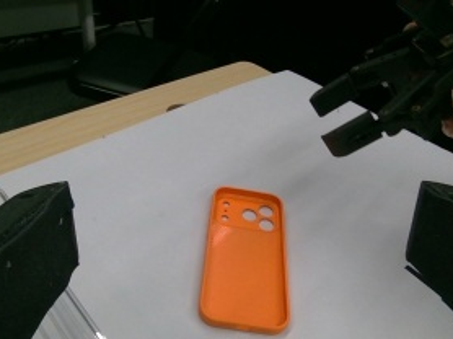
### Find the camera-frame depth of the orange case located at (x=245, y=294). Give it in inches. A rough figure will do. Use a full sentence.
The range from the camera to the orange case located at (x=245, y=294) is 12in.

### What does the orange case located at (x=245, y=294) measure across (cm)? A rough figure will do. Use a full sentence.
The span of the orange case located at (x=245, y=294) from edge to edge is 8cm.

